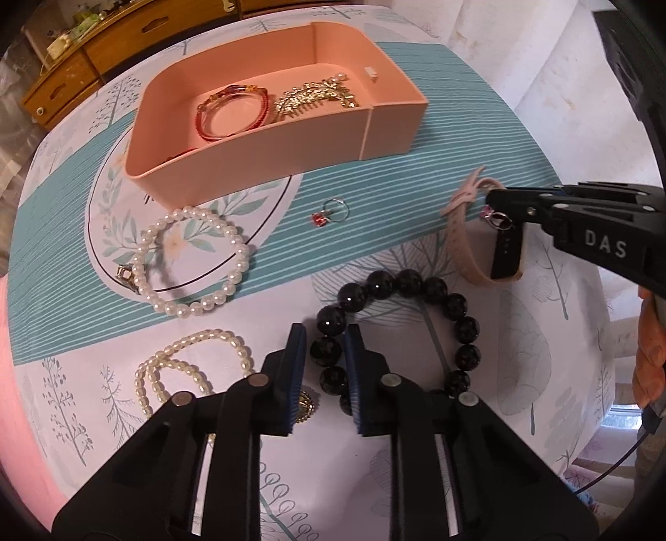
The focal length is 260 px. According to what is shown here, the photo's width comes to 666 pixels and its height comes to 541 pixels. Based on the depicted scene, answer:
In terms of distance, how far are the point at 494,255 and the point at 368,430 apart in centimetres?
13.6

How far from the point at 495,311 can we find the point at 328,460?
0.13m

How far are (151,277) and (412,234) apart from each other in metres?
0.17

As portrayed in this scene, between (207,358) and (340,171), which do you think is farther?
(340,171)

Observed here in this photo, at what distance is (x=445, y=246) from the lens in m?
0.14

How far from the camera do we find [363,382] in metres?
0.08

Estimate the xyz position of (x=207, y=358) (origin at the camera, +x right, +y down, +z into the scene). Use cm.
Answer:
(-6.7, 5.5, 12.5)

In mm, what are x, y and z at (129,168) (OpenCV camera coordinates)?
(-115, -54, 109)

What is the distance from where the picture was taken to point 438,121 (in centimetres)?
17.4

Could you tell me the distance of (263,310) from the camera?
0.437ft

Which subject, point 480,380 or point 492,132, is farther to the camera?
point 492,132

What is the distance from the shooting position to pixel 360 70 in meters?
0.17

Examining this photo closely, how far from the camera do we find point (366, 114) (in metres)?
0.12

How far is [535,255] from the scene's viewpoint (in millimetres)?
144

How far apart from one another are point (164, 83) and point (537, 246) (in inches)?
12.85

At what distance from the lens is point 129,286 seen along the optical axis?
0.12 metres

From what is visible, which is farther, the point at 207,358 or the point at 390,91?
the point at 390,91

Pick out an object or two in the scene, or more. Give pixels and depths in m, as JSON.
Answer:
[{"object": "tablecloth", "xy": [416, 187], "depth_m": 0.155}]
